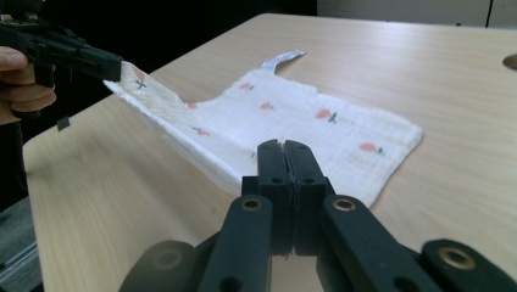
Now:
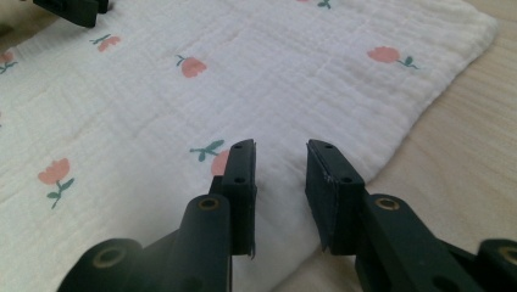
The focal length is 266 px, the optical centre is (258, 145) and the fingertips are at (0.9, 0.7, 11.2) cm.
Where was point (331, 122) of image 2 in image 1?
[344, 183]
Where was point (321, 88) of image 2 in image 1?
[336, 166]
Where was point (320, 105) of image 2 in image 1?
[337, 175]
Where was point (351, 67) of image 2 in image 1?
[351, 154]
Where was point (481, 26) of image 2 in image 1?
[414, 132]
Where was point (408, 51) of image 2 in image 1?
[380, 145]
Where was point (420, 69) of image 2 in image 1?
[386, 155]
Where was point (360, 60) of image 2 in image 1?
[355, 150]
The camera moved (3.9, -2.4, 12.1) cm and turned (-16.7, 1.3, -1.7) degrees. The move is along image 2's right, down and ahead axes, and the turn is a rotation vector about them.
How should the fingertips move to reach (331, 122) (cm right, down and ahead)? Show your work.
In image 1: (344, 183)
Lens distortion: small
Corrected for the turn = (344, 183) rotated by (16.7, -1.3, 1.7) degrees = (337, 107)
Parallax in y = 107 − 122 = -15 px
Pixels from centre = 107 − 145 = -38 px
Depth = (focal length × move down − pixels from centre × move ahead) / parallax = (266 × (-2.4) − (-38) × 12.1) / (-15) = (-638.4 − (-459.8)) / (-15) = -178.6 / (-15) = 11.9 cm
Right of the camera = (x − centre x) × depth / focal length = (331 − 258) × 11.9 / 266 = 3.3 cm
Down from the camera = (y − centre y) × depth / focal length = (122 − 145) × 11.9 / 266 = -1.0 cm
Offset = (right, down, depth) − fingertips = (3.3, -1.0, 11.9) − (0.9, 0.7, 11.2) = (2.4, -1.7, 0.7) cm
Between the fingers? maybe
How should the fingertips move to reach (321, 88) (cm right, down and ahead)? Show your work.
In image 1: (336, 166)
Lens distortion: small, but the parallax is too slight for a reliable depth
Depth by eye ≈ 14.0 cm
Right of the camera = (x − centre x) × depth / focal length = (321 − 258) × 14.0 / 266 = 3.3 cm
Down from the camera = (y − centre y) × depth / focal length = (88 − 145) × 14.0 / 266 = -3.0 cm
Offset = (right, down, depth) − fingertips = (3.3, -3.0, 14.0) − (0.9, 0.7, 11.2) = (2.4, -3.7, 2.8) cm
Between the fingers? no
